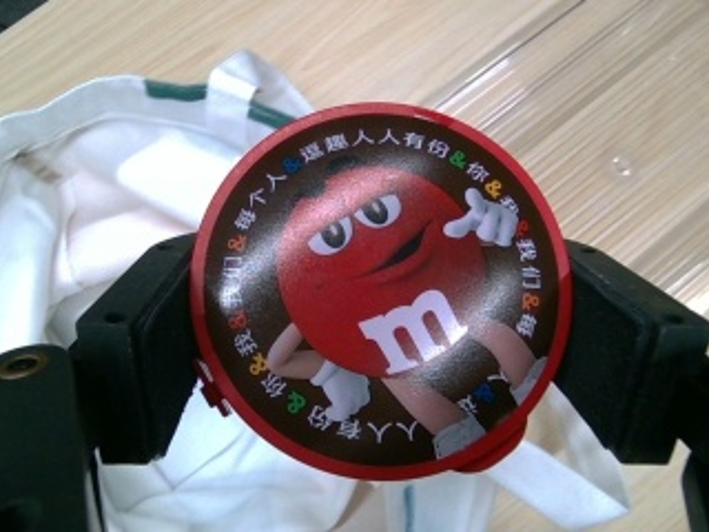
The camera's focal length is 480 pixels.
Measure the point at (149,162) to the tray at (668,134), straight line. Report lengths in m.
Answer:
My estimate is 0.318m.
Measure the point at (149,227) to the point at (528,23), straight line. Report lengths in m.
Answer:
My estimate is 0.282m.
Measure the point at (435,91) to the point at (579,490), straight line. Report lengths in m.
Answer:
My estimate is 0.243m.
